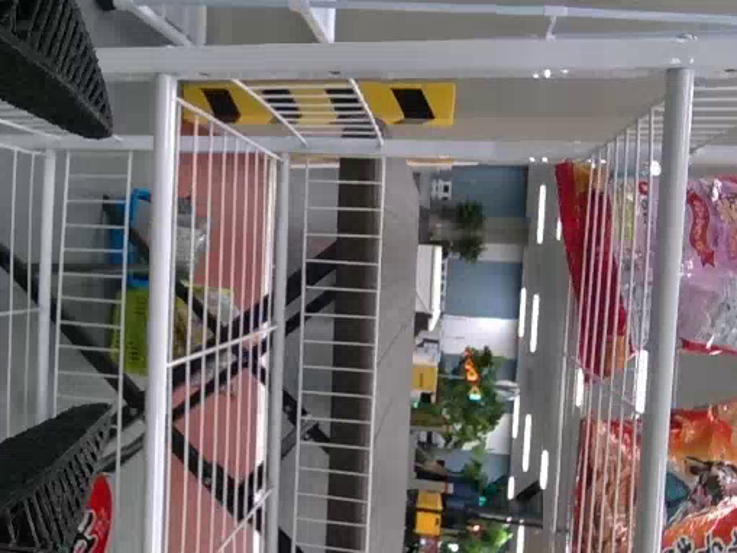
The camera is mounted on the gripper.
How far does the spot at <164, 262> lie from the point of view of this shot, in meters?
It's about 0.34 meters away.

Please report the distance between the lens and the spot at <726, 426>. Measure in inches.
Roughly 21 inches.

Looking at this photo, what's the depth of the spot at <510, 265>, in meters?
7.25 meters or so.

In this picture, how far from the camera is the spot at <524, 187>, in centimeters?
Depth: 703 centimeters.

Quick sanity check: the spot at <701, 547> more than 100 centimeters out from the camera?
no

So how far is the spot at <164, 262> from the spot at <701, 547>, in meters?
It comes to 0.52 meters.

